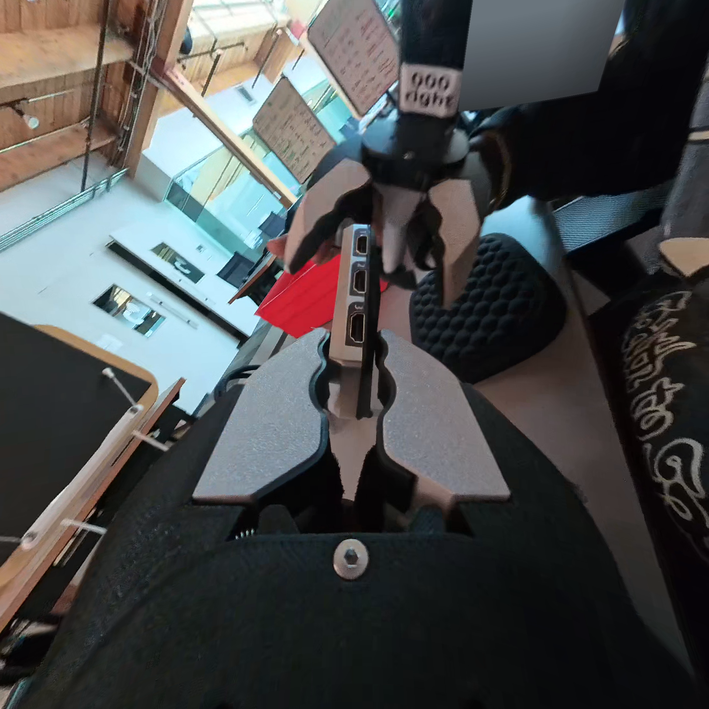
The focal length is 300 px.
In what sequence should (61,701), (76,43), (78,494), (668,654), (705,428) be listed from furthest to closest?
(76,43) > (78,494) > (705,428) > (668,654) > (61,701)

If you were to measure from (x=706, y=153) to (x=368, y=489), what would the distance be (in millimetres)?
255

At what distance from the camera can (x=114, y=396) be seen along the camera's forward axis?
0.51 meters

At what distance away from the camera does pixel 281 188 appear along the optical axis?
4.47 metres

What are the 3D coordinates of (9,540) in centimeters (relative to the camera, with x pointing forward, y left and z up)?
(38.6, 44.8, -24.1)

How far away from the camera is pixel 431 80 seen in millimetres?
183

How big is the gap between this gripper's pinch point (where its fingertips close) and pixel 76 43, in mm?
5134

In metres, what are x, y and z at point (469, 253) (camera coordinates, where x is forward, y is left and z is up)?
(0.160, -0.062, 0.054)

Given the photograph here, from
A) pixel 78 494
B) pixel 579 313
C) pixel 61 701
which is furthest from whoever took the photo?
pixel 78 494

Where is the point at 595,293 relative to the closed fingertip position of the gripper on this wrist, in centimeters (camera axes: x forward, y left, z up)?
(7.8, -18.0, 3.6)

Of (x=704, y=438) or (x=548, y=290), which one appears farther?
(x=548, y=290)

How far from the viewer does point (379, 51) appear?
44.12 inches

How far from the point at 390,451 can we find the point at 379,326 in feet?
1.13

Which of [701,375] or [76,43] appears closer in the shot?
[701,375]

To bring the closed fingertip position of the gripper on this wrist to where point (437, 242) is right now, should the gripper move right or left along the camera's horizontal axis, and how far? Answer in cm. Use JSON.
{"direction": "right", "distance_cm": 4.7}

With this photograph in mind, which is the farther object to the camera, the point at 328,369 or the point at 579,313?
the point at 579,313

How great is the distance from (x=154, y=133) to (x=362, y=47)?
5469 mm

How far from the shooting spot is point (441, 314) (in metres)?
0.29

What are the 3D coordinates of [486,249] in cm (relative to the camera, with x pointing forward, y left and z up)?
(30.3, -13.4, 10.7)

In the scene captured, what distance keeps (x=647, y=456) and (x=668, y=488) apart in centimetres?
1.9

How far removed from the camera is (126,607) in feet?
0.15

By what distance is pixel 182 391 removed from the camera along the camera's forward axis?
448.1cm

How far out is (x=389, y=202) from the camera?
8.26 inches

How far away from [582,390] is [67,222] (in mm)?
5976

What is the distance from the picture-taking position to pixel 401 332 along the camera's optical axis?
0.36 m

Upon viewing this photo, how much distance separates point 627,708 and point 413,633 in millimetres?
26

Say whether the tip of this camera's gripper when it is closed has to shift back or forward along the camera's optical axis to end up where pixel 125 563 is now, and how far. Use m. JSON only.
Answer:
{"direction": "back", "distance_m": 0.091}
